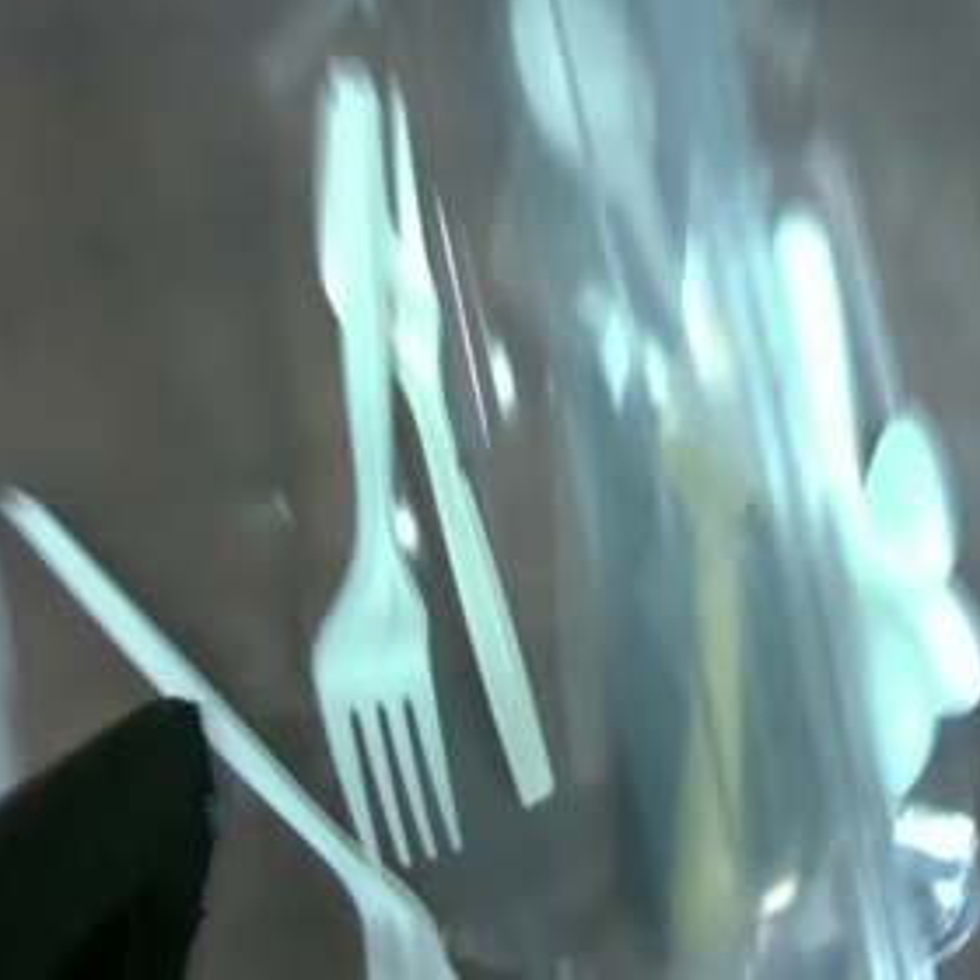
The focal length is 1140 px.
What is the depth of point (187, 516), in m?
0.236
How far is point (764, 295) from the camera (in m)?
0.318
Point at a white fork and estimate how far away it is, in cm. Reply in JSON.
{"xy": [369, 663], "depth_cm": 24.9}
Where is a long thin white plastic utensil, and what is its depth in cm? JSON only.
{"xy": [400, 925], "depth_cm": 24.4}
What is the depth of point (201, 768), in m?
0.095
